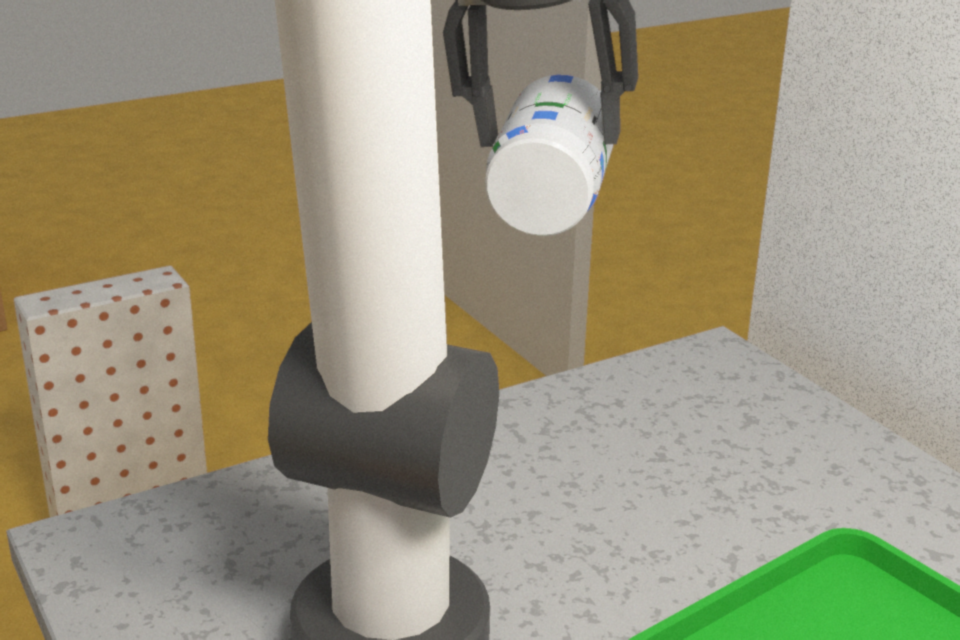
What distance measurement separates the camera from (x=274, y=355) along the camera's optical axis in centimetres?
310.7

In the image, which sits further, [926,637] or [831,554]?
[831,554]

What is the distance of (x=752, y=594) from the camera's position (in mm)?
853

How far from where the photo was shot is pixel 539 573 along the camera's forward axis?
882 mm

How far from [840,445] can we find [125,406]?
1525 millimetres

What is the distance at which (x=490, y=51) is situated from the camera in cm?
292.9

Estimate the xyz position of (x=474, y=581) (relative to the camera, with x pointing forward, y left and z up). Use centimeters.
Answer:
(81.8, 0.4, -16.7)

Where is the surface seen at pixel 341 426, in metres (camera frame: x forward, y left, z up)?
(0.697, 0.075, -0.058)

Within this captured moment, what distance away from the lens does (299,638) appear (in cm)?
77.3

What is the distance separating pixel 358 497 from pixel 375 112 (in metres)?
0.236

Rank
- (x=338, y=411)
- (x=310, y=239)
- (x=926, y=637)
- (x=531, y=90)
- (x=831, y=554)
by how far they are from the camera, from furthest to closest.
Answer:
(x=531, y=90) → (x=831, y=554) → (x=926, y=637) → (x=338, y=411) → (x=310, y=239)

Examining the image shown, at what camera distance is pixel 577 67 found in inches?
103.95

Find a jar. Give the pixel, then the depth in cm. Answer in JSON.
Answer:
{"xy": [548, 156], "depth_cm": 89.2}

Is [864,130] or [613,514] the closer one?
[613,514]

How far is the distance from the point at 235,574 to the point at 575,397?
0.349 meters

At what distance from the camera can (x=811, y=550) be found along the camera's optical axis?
0.880m

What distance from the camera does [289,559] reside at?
2.922 ft

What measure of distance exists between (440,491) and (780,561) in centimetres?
29.2
